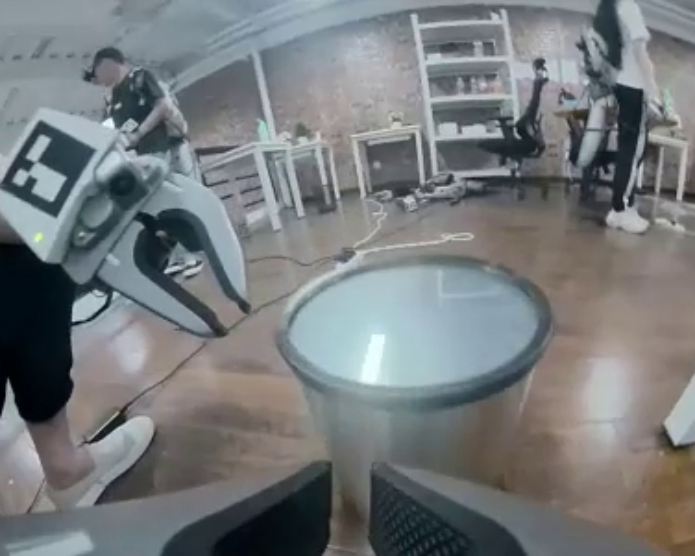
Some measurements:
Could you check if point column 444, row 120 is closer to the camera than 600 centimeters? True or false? True
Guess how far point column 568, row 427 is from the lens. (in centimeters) 30.7 centimeters
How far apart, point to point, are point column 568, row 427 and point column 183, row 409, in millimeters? 689 millimeters
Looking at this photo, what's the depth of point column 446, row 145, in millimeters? 2931 millimeters
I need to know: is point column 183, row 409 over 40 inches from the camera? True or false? False
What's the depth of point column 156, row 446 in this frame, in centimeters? 39.1 centimeters
